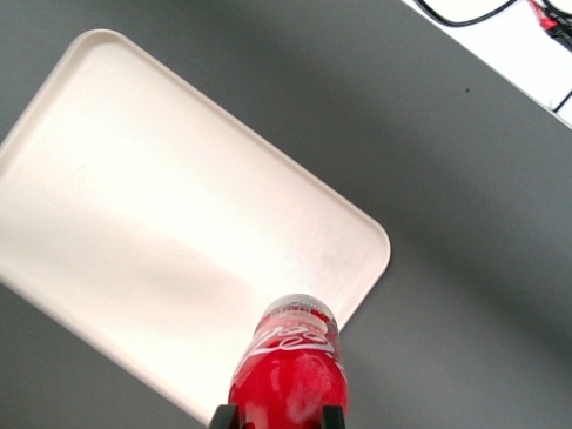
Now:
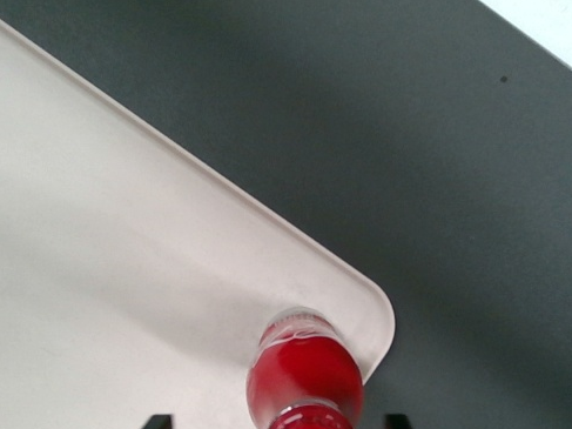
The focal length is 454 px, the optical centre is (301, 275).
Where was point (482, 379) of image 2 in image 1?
[447, 291]
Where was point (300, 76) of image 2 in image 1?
[330, 87]
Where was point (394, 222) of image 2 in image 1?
[390, 185]
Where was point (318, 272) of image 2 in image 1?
[340, 216]
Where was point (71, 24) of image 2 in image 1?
[182, 51]
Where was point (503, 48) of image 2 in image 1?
[467, 69]
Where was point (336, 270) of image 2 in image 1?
[351, 216]
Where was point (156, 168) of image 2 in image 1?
[236, 146]
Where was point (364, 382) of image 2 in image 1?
[368, 290]
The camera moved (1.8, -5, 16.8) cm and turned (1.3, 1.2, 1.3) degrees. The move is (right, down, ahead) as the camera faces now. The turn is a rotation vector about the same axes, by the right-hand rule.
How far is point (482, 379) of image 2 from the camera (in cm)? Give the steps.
Same point in image 1: (447, 291)
Lens distortion: small
With the camera's turn undone = (447, 291) rotated by (-1.3, -1.2, -1.3) degrees = (437, 298)
Disparity in y = 298 - 379 = -81 px
Pixels from centre = 298 - 275 = 23 px
Depth = (focal length × move down - pixels from centre × move ahead) / disparity = (454 × (-5) - 23 × 16.8) / (-81) = (-2270 - 386.4) / (-81) = -2656.4 / (-81) = 32.8 cm
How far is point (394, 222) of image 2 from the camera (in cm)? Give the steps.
Same point in image 1: (390, 185)
Lens distortion: small
With the camera's turn undone = (390, 185) rotated by (-1.3, -1.2, -1.3) degrees = (378, 194)
Disparity in y = 194 - 222 = -28 px
Pixels from centre = 194 - 275 = -81 px
Depth = (focal length × move down - pixels from centre × move ahead) / disparity = (454 × (-5) - (-81) × 16.8) / (-28) = (-2270 - (-1360.8)) / (-28) = -909.2 / (-28) = 32.5 cm
